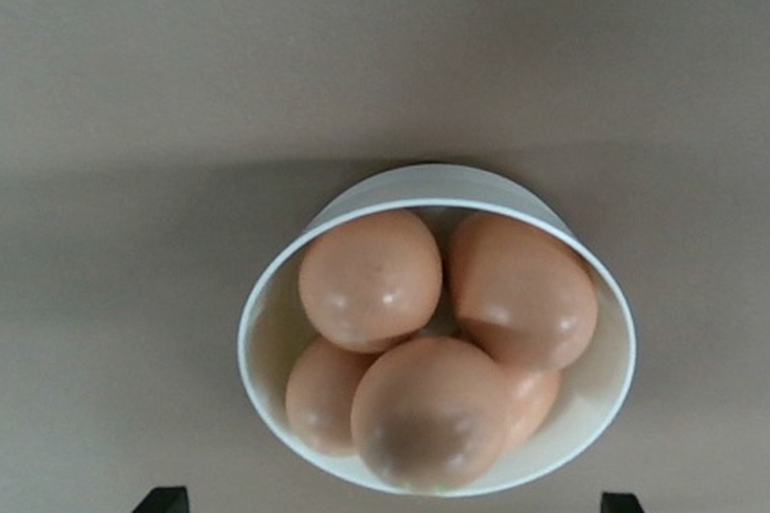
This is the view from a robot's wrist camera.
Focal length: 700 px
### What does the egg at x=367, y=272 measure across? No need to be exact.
0.04 meters

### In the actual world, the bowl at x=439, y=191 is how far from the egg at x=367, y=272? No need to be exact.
0.03 meters

